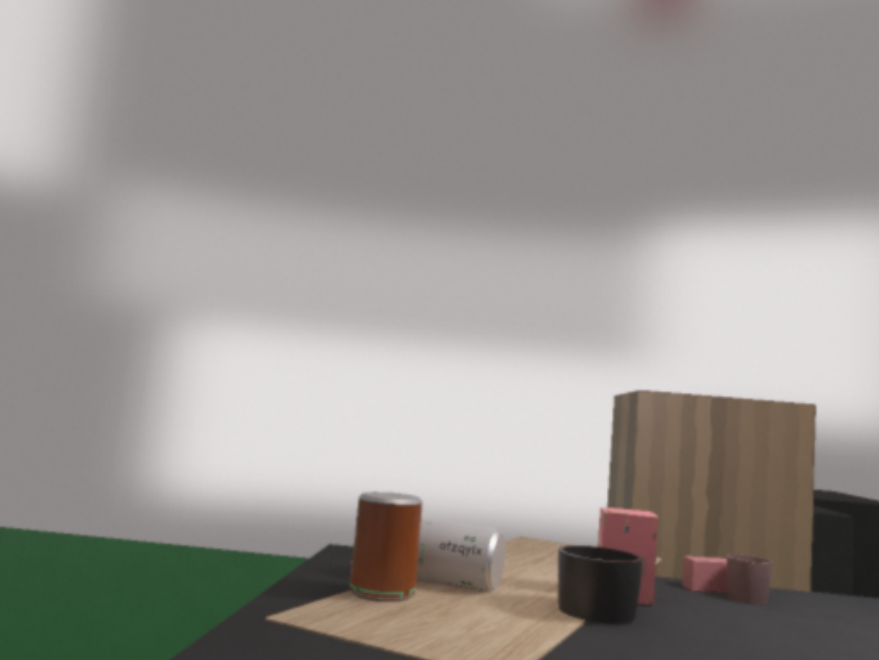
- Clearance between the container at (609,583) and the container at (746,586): 19.4 cm
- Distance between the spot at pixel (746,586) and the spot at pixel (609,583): 27.2 cm
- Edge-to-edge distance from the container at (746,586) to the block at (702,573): 1.0 cm
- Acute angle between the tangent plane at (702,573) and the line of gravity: 0°
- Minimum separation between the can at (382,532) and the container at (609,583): 15.9 cm
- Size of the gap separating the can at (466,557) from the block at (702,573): 27.7 cm
